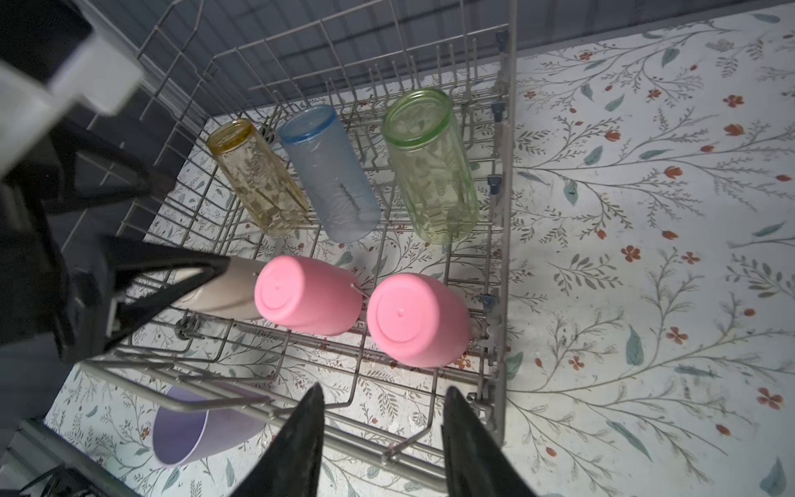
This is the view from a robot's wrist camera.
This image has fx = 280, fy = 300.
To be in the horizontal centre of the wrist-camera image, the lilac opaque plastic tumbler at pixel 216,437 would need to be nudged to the right.
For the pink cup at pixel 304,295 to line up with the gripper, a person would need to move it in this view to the right.
